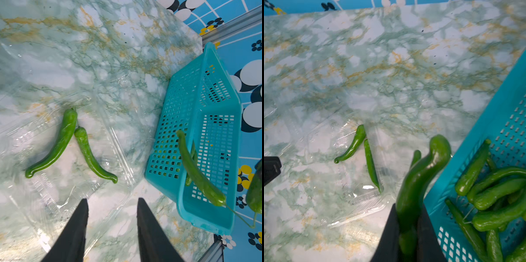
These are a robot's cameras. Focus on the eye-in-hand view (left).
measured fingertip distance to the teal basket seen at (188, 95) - 29 cm
